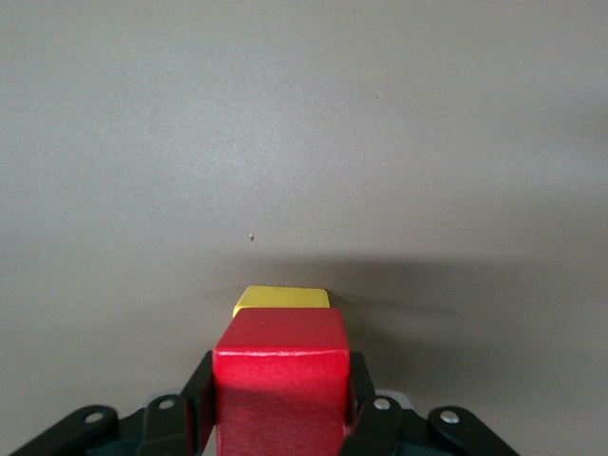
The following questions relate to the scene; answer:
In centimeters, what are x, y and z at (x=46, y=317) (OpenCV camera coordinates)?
(-16.5, 5.4, 23.0)

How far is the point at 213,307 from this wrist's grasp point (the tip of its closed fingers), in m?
0.084

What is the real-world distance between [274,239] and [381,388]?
0.387 ft

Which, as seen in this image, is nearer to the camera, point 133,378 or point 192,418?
point 192,418

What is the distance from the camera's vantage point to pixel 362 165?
0.225m

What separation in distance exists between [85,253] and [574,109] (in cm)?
31.4

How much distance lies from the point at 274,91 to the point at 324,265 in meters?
0.110

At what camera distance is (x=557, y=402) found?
239mm

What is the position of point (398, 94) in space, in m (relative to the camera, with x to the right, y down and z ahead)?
(0.055, -0.083, 0.221)

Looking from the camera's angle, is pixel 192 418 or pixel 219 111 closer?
pixel 192 418

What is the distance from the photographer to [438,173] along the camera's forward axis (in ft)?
0.740

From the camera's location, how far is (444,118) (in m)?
0.223

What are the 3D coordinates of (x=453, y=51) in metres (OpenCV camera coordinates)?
(0.088, -0.109, 0.220)

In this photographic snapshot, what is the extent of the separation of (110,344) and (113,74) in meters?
0.167

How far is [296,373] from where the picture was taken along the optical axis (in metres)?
0.139

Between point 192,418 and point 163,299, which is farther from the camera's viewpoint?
point 163,299

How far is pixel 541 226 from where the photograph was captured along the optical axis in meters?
0.229

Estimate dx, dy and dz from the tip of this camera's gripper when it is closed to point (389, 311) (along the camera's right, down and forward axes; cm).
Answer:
(6.3, -1.2, 6.8)

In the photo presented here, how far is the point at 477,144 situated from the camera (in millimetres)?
225

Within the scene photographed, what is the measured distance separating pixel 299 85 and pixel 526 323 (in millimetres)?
207

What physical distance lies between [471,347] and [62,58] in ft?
1.013

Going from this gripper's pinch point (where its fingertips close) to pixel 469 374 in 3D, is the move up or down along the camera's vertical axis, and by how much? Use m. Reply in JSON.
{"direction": "down", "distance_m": 0.030}

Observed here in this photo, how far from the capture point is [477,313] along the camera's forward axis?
0.233 m

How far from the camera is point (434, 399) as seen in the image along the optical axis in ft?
0.779

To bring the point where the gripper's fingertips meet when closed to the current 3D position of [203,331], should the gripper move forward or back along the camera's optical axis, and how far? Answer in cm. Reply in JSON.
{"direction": "forward", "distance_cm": 6.8}
